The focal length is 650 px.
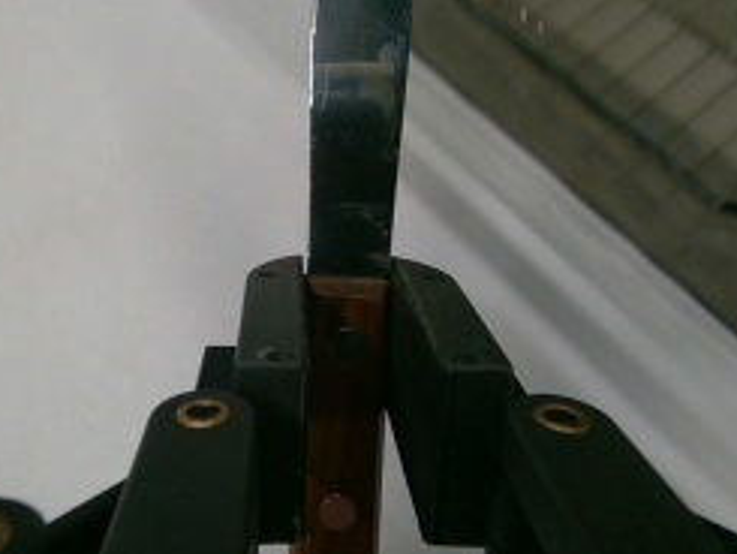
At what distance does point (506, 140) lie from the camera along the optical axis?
181mm

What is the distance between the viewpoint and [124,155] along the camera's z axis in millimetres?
177

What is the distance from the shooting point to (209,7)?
0.20m

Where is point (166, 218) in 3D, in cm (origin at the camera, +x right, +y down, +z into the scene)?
(-5.5, -1.6, 17.1)

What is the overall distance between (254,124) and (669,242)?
0.11 metres

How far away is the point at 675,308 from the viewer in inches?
6.43

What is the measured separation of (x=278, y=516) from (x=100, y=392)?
3.83 inches

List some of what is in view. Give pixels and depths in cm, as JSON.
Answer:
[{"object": "knife", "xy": [350, 338], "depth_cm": 9.1}]

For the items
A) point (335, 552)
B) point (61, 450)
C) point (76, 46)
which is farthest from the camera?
point (76, 46)

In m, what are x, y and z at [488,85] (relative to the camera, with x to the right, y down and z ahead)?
(0.031, -0.050, 0.174)

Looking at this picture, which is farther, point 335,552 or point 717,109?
point 717,109

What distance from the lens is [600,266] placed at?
167mm

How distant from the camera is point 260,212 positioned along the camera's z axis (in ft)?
0.56

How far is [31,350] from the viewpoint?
156mm

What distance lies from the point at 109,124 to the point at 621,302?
144mm

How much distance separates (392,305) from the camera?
0.09m

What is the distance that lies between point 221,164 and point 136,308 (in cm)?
4.6

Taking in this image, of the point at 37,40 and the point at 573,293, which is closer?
the point at 573,293
